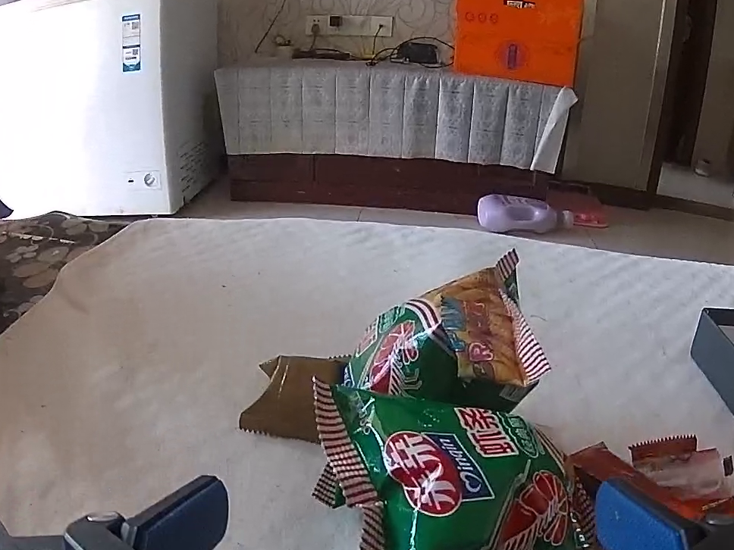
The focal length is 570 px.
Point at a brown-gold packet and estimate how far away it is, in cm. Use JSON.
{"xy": [281, 410], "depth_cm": 31.7}
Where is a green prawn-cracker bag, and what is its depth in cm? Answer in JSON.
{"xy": [475, 509], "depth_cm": 19.9}
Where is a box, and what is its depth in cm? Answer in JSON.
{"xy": [517, 23], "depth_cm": 157.5}
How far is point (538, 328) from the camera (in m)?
0.447
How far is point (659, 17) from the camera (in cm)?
181.3
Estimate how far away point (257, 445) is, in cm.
31.6
